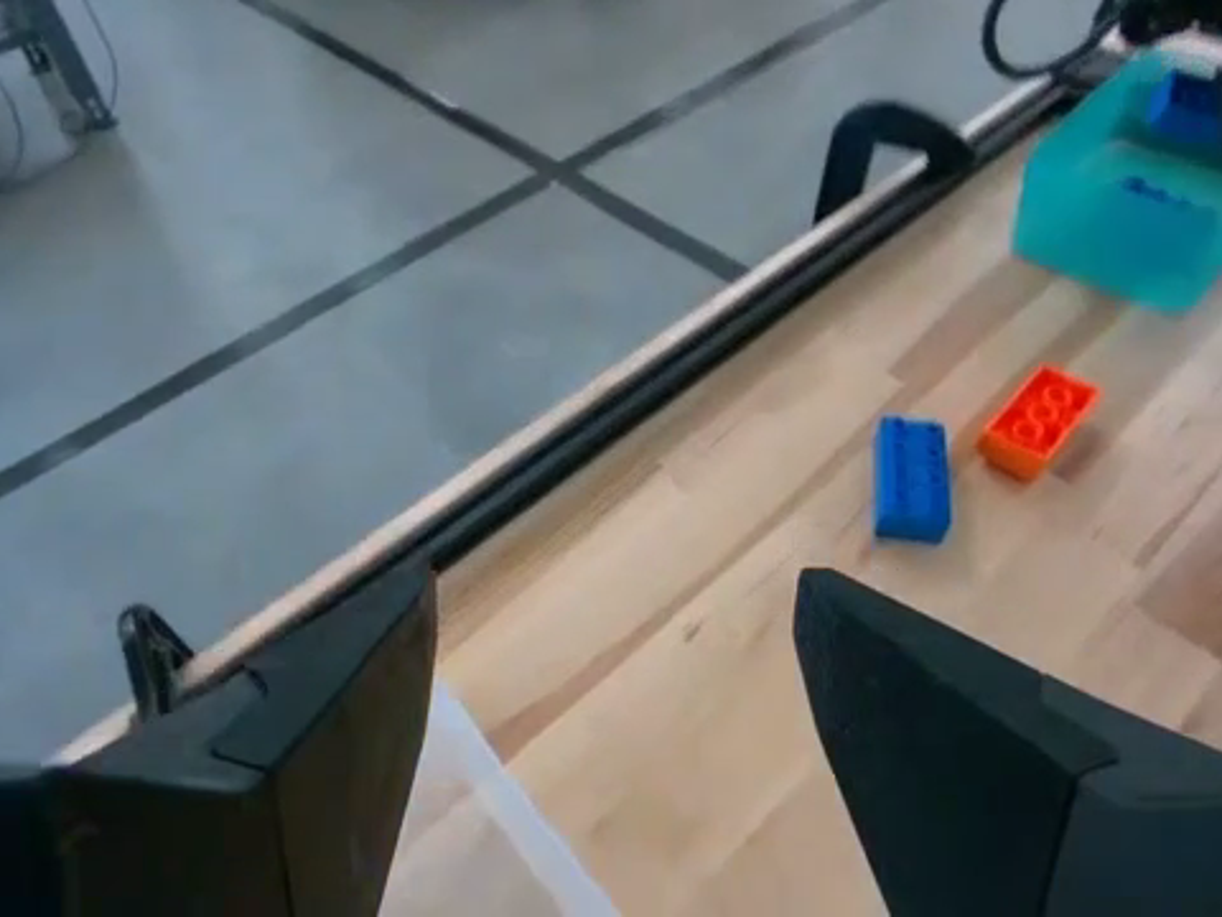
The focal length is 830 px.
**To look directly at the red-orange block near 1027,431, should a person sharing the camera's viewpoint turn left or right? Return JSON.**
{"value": "right"}

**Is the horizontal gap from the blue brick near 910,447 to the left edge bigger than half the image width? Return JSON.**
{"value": "yes"}

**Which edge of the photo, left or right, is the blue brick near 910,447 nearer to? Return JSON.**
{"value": "right"}

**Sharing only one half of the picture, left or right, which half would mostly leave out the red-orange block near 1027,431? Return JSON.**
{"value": "left"}

